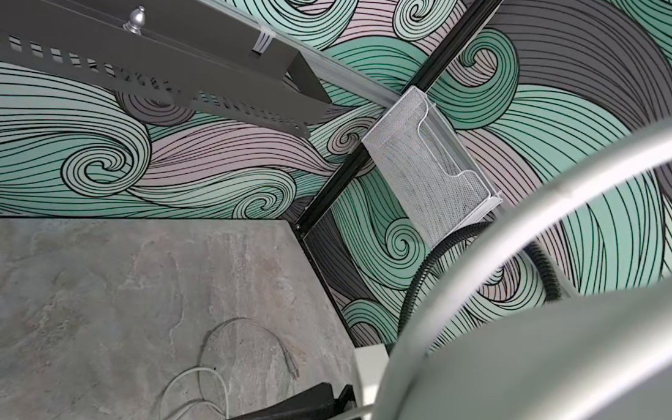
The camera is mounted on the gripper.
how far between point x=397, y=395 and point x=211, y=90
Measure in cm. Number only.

43.6

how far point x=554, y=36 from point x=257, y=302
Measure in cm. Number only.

71.6

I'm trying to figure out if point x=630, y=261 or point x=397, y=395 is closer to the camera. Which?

point x=397, y=395

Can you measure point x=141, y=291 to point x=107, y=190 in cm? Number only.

17.0

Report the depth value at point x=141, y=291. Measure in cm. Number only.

68.1

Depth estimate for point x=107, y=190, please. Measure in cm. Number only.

72.2

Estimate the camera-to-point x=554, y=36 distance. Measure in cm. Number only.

71.0

